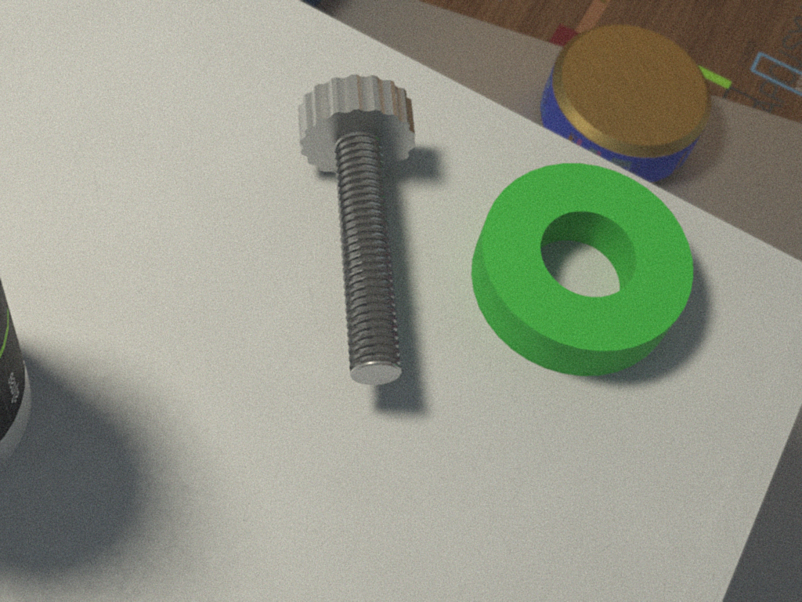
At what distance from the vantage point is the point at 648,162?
638 millimetres

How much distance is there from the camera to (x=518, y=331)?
0.397 meters

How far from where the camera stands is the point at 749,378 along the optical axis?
415 millimetres

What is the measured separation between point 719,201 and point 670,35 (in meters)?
0.112

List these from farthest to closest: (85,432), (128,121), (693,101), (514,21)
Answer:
(514,21) > (693,101) > (128,121) > (85,432)

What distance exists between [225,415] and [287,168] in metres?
0.093

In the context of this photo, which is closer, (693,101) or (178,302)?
(178,302)

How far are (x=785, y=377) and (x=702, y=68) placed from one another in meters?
0.333

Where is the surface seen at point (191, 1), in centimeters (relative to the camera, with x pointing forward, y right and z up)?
(45.6, -7.6, 10.9)

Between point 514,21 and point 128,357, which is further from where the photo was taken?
point 514,21

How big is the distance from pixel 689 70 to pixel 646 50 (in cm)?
2.5

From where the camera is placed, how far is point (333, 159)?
420 millimetres

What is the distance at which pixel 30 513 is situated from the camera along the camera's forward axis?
1.183 ft

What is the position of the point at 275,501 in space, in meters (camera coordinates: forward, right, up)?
(0.373, -0.037, -0.059)

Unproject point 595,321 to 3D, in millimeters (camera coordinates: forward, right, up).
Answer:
(395, 61, -7)

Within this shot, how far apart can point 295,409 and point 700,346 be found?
0.137 meters

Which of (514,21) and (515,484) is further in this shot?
(514,21)

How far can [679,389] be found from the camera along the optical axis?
16.12 inches

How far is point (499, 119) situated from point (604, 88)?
0.690ft

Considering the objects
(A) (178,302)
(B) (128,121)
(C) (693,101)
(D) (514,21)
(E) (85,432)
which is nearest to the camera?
(E) (85,432)

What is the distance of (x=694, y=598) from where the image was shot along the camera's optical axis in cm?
37.7

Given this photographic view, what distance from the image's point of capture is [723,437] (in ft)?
1.324

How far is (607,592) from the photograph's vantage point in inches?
14.72
